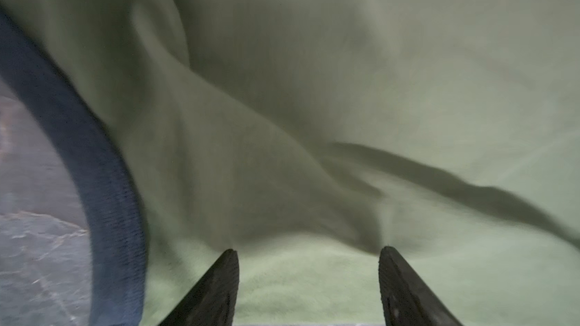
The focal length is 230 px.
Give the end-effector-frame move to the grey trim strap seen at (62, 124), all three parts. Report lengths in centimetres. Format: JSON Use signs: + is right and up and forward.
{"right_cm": -9.5, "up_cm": 5.1, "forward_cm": 2.2}
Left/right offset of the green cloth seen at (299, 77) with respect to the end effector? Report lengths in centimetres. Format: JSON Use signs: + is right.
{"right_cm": -0.3}
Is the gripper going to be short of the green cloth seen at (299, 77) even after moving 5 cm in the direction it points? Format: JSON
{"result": false}
